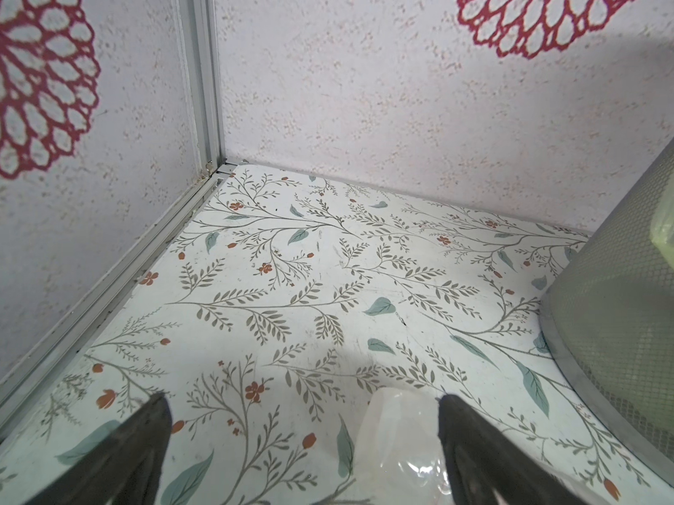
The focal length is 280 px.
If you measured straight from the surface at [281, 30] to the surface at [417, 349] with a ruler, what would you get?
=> 37.5 centimetres
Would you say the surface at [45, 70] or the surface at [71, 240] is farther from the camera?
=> the surface at [71, 240]
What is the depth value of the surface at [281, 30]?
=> 34.5 centimetres
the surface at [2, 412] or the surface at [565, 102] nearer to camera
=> the surface at [2, 412]
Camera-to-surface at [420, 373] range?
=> 22.6 centimetres
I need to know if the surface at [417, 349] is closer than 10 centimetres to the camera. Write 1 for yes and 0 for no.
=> 0
